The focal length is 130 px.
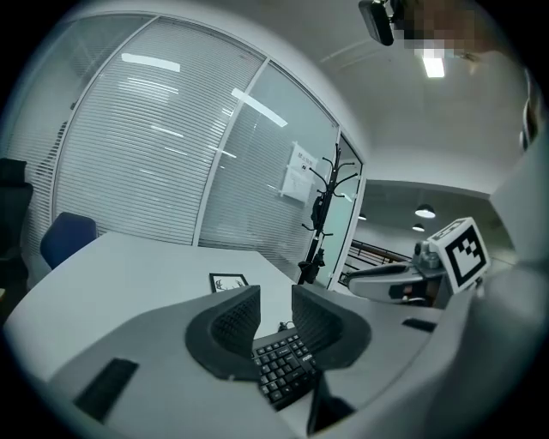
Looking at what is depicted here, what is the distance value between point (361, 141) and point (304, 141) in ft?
4.462

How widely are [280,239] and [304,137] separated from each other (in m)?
0.951

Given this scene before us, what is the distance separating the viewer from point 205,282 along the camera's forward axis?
0.432 m

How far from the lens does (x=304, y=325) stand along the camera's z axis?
0.085 meters

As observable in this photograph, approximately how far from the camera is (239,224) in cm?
89.2

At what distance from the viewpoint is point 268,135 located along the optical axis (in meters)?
0.867

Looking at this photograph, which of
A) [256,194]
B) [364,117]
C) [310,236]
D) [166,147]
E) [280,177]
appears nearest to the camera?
[166,147]

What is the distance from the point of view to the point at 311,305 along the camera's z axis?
82mm

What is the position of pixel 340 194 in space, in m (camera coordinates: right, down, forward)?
(0.947, -0.360, 1.717)

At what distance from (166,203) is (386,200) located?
614.5cm

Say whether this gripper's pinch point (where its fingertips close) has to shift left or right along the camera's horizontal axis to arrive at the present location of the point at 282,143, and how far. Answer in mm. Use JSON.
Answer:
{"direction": "right", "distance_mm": 54}

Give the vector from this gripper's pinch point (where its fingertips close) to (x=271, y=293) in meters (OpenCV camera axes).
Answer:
(-0.022, 0.257, 0.383)

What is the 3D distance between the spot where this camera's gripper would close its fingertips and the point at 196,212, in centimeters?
77.8

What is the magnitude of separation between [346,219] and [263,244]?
1.491 meters

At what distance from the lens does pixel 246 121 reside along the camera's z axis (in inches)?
29.93

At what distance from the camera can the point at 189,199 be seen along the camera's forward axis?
67.5cm

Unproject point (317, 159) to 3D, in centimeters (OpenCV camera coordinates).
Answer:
(42.3, -59.5, 117.2)

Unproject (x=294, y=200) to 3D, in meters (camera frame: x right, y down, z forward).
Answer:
(0.174, -0.168, 1.120)

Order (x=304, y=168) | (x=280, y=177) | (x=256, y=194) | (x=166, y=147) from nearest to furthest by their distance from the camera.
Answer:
(x=166, y=147) < (x=256, y=194) < (x=280, y=177) < (x=304, y=168)

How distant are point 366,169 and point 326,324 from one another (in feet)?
8.428

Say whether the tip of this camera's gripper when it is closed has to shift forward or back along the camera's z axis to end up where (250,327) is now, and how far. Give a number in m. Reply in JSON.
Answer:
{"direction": "back", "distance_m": 0.022}

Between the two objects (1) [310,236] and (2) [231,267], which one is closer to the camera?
(2) [231,267]

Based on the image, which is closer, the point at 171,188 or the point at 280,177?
the point at 171,188

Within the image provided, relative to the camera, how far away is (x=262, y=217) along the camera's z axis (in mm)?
979

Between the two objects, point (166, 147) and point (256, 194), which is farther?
point (256, 194)

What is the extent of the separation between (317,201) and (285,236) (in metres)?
0.415

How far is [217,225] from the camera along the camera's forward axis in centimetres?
80.7
